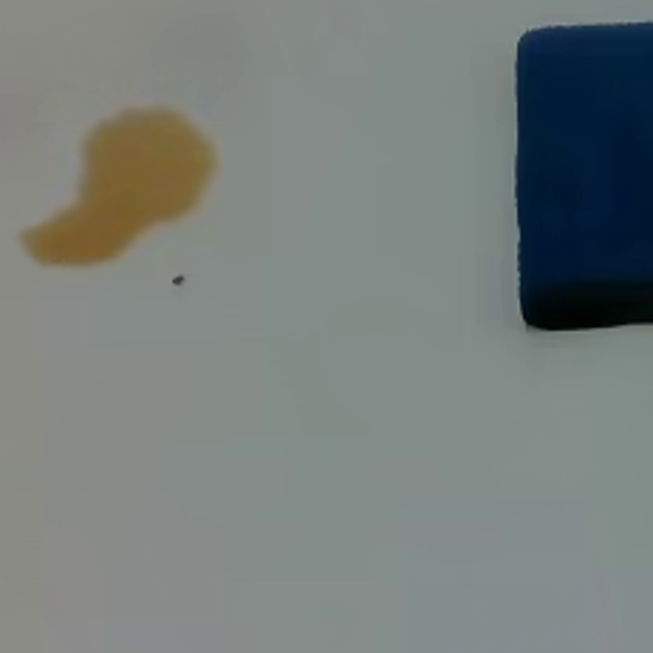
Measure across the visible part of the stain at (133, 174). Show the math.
True span: about 7.3 cm
Opposite edges: (24, 241), (201, 134)
Span in the image = sqrt((201 - 24)^2 + (241 - 134)^2) = 207 px
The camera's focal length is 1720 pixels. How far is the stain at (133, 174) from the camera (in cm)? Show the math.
Depth = focal length * true span / span in the image = 1720 * 7.3 / 207 = 60.7 cm
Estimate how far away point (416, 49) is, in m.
0.65
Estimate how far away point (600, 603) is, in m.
0.52
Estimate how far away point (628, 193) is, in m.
0.59
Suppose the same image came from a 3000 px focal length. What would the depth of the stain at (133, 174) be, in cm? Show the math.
Depth = focal length * true span / span in the image = 3000 * 7.3 / 207 = 105.8 cm
